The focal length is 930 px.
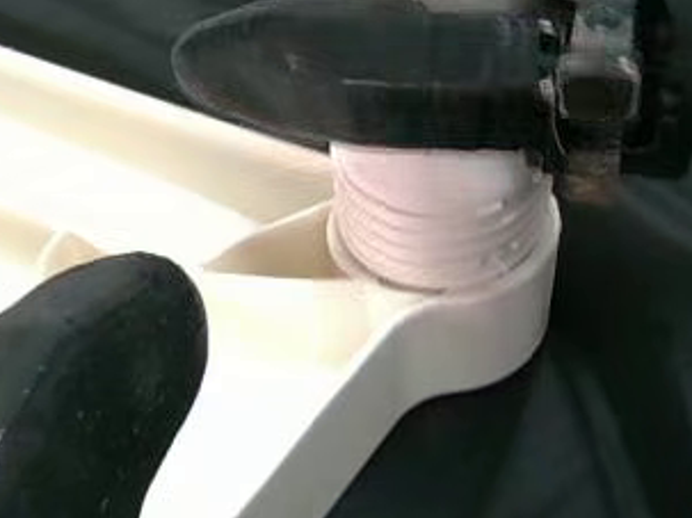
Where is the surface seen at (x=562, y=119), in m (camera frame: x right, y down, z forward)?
(0.032, -0.020, 0.133)

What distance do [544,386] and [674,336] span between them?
34 mm

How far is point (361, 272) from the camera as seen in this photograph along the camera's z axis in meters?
0.195

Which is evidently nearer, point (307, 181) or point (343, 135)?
point (343, 135)

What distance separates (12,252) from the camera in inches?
9.32

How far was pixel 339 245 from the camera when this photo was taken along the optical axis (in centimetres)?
19.8

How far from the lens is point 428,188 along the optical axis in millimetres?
170

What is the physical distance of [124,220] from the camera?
23.7 cm

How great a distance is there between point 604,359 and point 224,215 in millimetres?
100

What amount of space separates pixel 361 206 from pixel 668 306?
8.6 cm

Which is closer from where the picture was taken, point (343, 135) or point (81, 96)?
point (343, 135)

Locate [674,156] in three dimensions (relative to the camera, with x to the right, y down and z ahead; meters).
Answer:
(0.054, -0.017, 0.148)

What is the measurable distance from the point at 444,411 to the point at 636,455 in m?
0.042

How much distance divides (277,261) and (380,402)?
4.2 centimetres

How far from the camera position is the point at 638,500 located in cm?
18.6

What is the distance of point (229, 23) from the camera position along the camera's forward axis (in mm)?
148

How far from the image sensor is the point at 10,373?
0.070 metres

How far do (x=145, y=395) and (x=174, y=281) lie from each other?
1.6cm

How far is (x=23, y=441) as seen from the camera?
65mm

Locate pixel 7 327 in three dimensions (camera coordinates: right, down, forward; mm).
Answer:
(-28, 6, 77)
